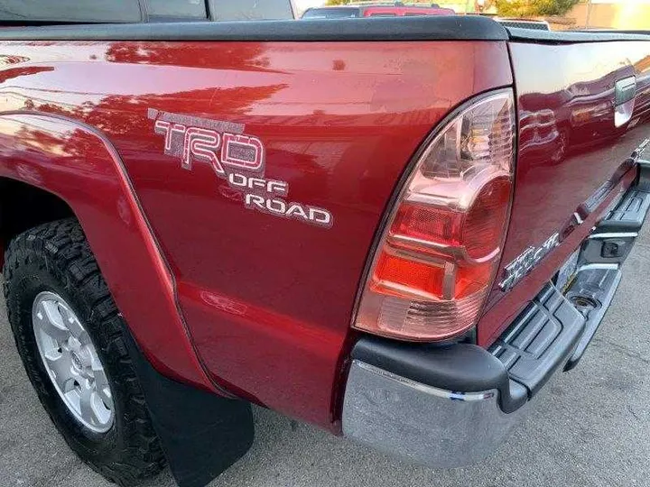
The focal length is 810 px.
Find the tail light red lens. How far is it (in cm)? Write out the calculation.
Pixel: (444, 229)
Endpoints: (401, 337), (502, 90)
Apparent span = √((502 - 401)² + (337 - 90)²) = 267 px
Actual span ≈ 46.1 cm
Depth = focal length · actual span / apparent span = 810 · 46.1 / 267 = 139.9 cm
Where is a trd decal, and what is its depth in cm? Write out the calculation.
Pixel: (232, 162)
Endpoints: (149, 108), (328, 227)
Apparent span = √((328 - 149)² + (227 - 108)²) = 215 px
Actual span ≈ 39.4 cm
Depth = focal length · actual span / apparent span = 810 · 39.4 / 215 = 148.4 cm
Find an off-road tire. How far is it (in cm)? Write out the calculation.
Pixel: (105, 328)
Endpoints: (34, 229), (135, 483)
Apparent span = √((135 - 34)² + (483 - 229)²) = 273 px
Actual span ≈ 65.7 cm
Depth = focal length · actual span / apparent span = 810 · 65.7 / 273 = 194.9 cm
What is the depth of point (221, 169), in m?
1.505
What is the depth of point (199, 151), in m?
1.526
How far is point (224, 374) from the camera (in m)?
1.717
